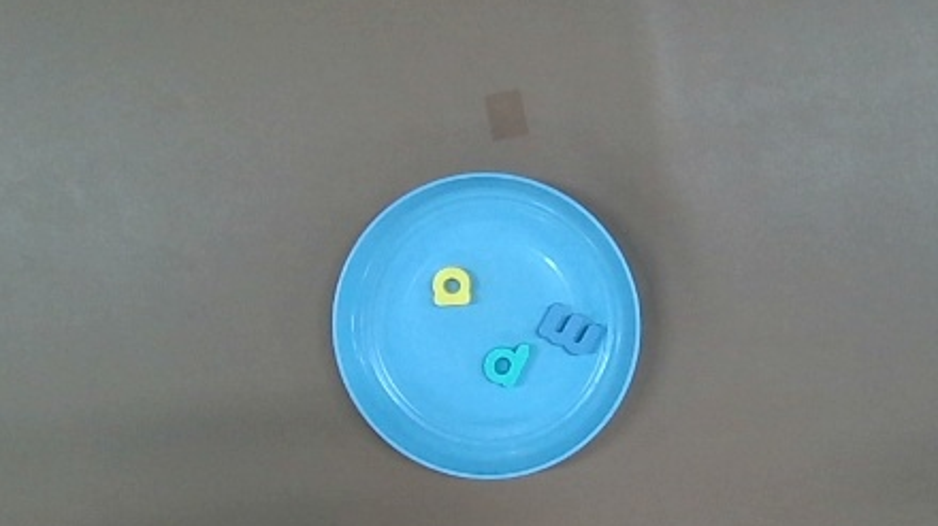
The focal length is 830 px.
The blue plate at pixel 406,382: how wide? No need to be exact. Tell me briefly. Around 20 centimetres, I'd say.
